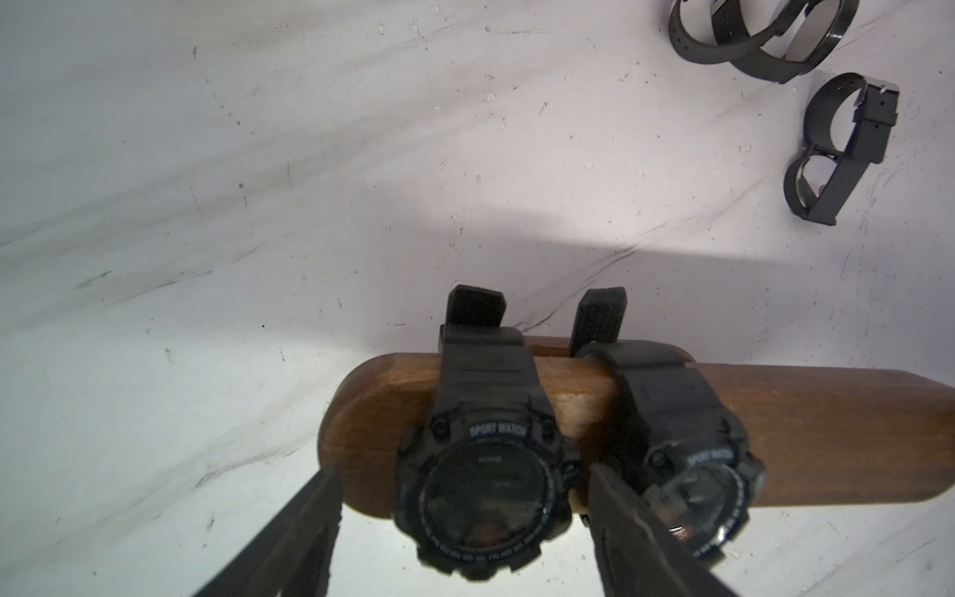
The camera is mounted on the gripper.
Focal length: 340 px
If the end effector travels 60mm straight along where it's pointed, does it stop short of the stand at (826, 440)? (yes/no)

no

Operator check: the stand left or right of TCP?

right

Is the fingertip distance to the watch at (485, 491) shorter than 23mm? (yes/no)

yes

